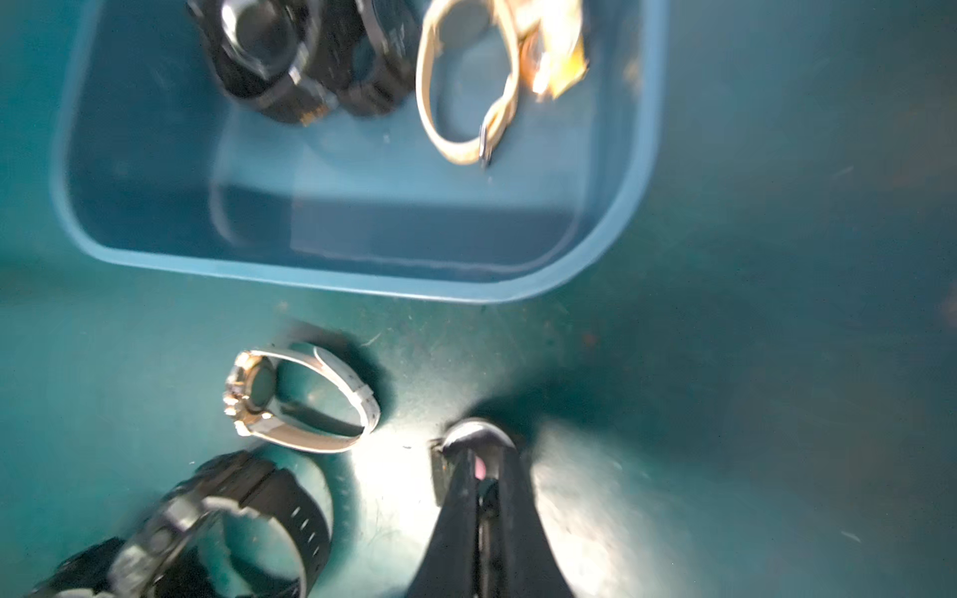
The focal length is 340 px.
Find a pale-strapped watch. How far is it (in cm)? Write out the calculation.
Pixel: (250, 382)
Edge pixels: (290, 447), (316, 347)
Span in the image = √((316 - 290)² + (447 - 347)²) = 103 px
True span ≈ 5.1 cm
Distance = focal length · true span / span in the image = 340 · 5.1 / 103 = 16.8 cm
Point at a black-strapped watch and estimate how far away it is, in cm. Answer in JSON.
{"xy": [237, 484], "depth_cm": 14.7}
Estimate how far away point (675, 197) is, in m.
0.151
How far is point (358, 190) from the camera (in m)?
0.182
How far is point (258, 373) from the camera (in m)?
0.167
